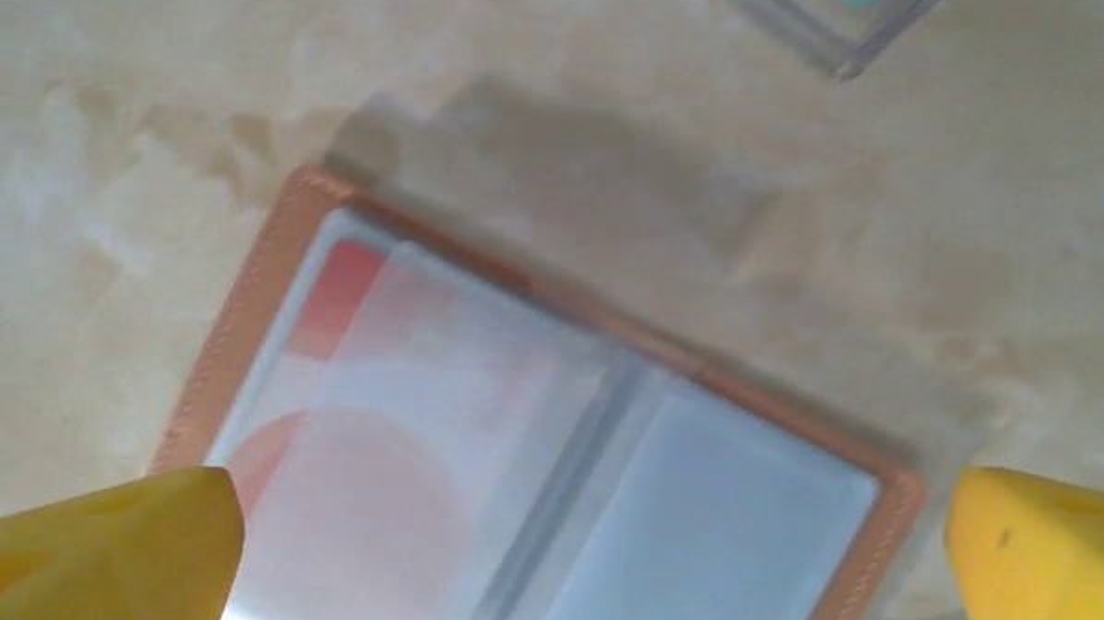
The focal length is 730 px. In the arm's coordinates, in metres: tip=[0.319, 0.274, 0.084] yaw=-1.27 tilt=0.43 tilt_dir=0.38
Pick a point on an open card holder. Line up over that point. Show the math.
Open card holder: at (536, 500)
Going straight down, the gripper lands at: (602, 387)
Gap right in the image: about -0.015 m
Gap up in the image: about -0.025 m
Image right, in the arm's axes = (cos(yaw), sin(yaw)) = (cos(-1.27), sin(-1.27)) = (0.296, -0.955)
Image up, in the arm's axes = (-sin(yaw), cos(yaw)) = (0.955, 0.296)
Move = gap right * image right + gap up * image up = -0.015 * (0.296, -0.955) + (-0.025) * (0.955, 0.296) = (-0.028, 0.007) m
Target = tip + move = (0.319, 0.274) + (-0.028, 0.007) = (0.291, 0.281) m
Distance to move = sqrt((-0.028)^2 + 0.007^2) = 0.029 m
Lined up to begin with (within 0.02 m)? 0.029 >= 0.02, so no
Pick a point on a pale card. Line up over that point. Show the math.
Pale card: at (351, 464)
Going straight down, the gripper lands at: (602, 387)
Gap right in the image: about -0.054 m
Gap up in the image: about -0.017 m
Image right, in the arm's axes = (cos(yaw), sin(yaw)) = (cos(-1.27), sin(-1.27)) = (0.296, -0.955)
Image up, in the arm's axes = (-sin(yaw), cos(yaw)) = (0.955, 0.296)
Move = gap right * image right + gap up * image up = -0.054 * (0.296, -0.955) + (-0.017) * (0.955, 0.296) = (-0.032, 0.047) m
Target = tip + move = (0.319, 0.274) + (-0.032, 0.047) = (0.287, 0.321) m
Distance to move = sqrt((-0.032)^2 + 0.047^2) = 0.057 m
Lined up to begin with (within 0.02 m)? 0.057 >= 0.02, so no
